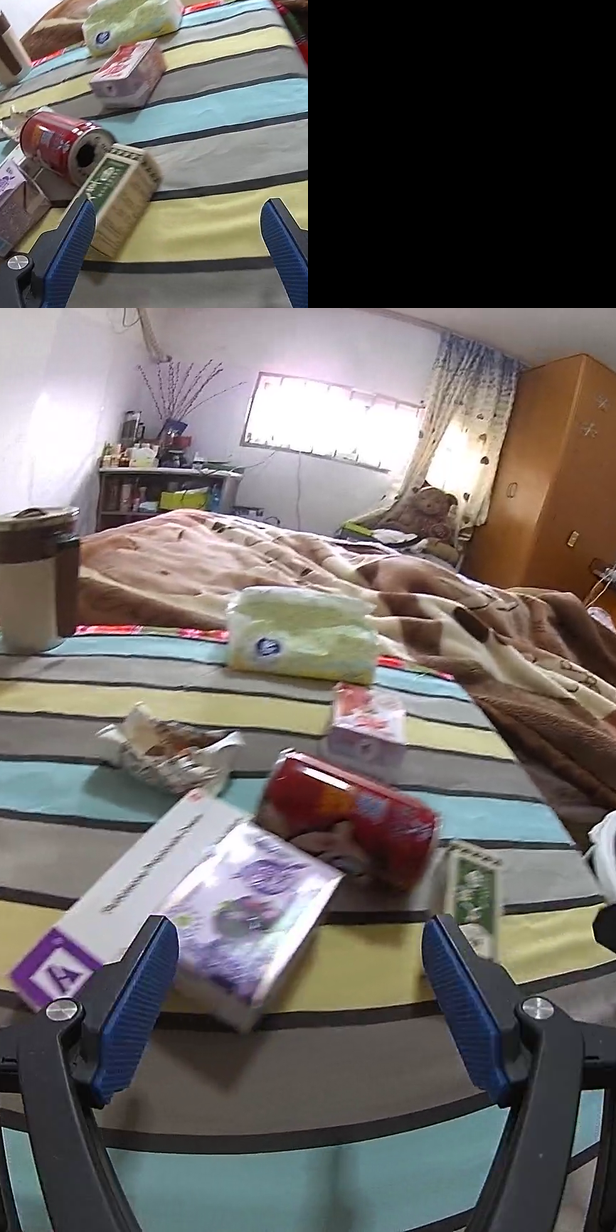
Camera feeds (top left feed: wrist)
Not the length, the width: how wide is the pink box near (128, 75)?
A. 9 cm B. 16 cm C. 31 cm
A
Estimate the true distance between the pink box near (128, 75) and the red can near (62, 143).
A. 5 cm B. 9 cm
B
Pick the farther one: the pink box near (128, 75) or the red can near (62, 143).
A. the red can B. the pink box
B
